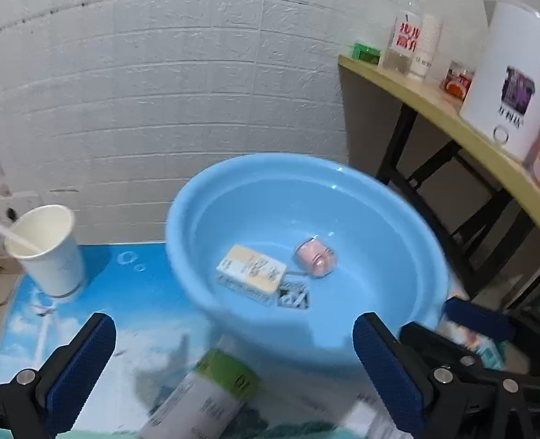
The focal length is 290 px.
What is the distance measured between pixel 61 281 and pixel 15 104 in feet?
1.838

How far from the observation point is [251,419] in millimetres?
188

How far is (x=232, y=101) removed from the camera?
60.2 centimetres

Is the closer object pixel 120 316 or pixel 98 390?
pixel 98 390

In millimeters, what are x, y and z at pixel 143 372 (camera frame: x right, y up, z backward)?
(-105, -130, -200)

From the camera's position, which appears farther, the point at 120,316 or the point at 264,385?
the point at 120,316

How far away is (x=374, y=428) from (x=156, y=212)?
731 mm

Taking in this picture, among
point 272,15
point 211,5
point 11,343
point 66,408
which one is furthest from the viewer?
point 272,15

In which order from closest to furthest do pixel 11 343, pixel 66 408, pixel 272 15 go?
pixel 66 408, pixel 11 343, pixel 272 15

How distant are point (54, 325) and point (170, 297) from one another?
0.420 ft

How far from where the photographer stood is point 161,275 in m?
0.284

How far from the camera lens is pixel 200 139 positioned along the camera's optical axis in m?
0.646

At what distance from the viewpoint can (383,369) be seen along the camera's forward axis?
0.081 m

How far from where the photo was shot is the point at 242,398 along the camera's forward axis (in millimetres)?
172

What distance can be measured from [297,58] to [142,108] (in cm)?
36.4

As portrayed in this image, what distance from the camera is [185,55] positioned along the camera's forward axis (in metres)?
0.503

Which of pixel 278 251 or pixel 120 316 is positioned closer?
pixel 120 316

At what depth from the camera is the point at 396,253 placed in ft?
0.949

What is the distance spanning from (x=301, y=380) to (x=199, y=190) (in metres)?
0.198

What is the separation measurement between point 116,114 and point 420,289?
2.124 feet

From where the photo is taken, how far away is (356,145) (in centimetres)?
76.0

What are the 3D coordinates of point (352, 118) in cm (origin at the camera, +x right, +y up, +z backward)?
(22.4, 26.5, -70.0)

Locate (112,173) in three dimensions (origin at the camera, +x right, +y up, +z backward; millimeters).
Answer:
(-395, 122, -636)
